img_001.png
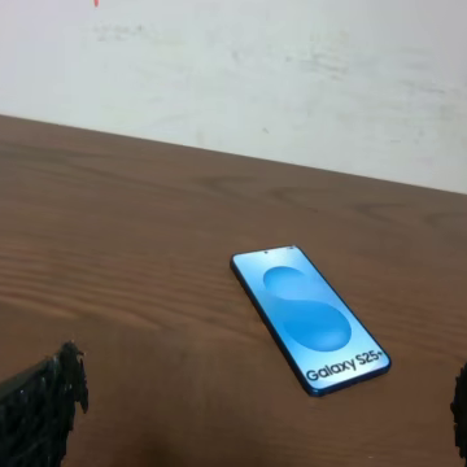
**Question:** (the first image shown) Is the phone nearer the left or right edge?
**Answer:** right

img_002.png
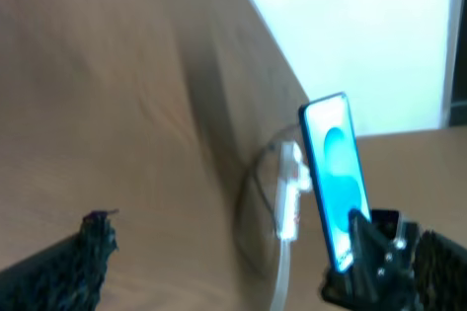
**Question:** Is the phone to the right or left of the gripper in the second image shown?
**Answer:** right

